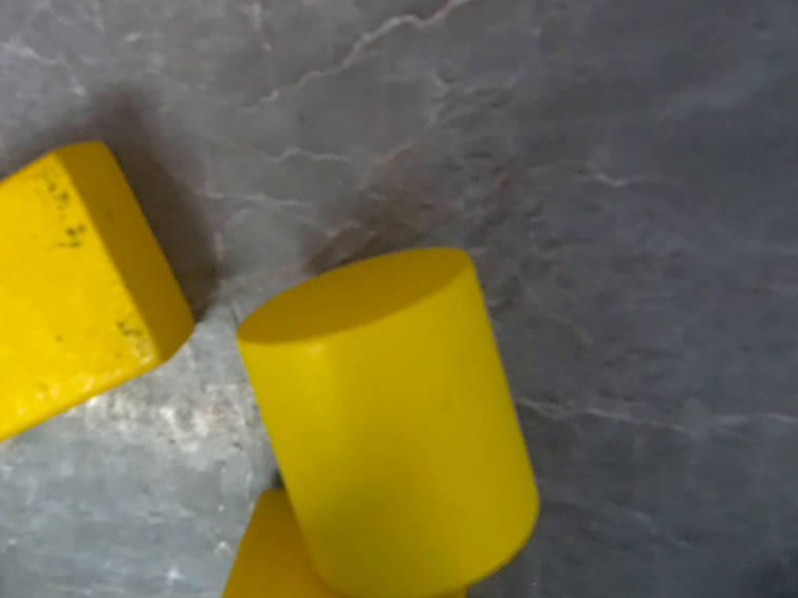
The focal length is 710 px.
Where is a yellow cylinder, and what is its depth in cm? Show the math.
Pixel: (387, 428)
Endpoints: (279, 466), (509, 394)
Apparent size = √((509 - 279)² + (466 - 394)²) = 241 px
Actual size ≈ 2.7 cm
Distance from the camera = focal length · actual size / apparent size = 710 · 2.7 / 241 = 8.0 cm
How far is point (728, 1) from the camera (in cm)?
8.8
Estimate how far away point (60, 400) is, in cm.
9.8
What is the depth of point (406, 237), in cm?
10.0
